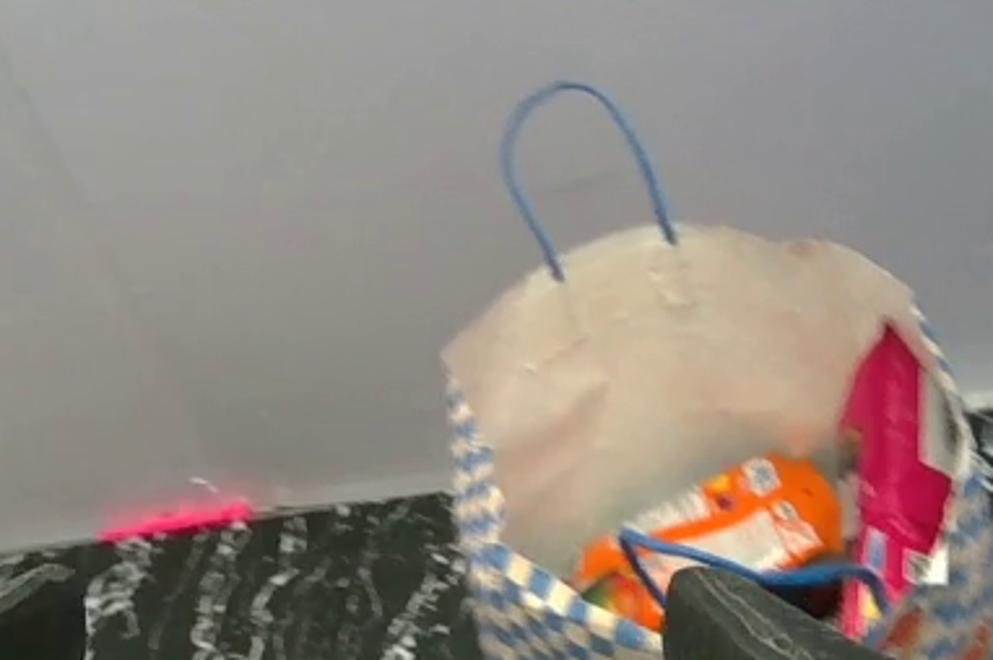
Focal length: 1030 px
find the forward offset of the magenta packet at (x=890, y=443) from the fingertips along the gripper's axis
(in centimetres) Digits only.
22.4
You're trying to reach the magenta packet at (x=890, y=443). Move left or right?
right
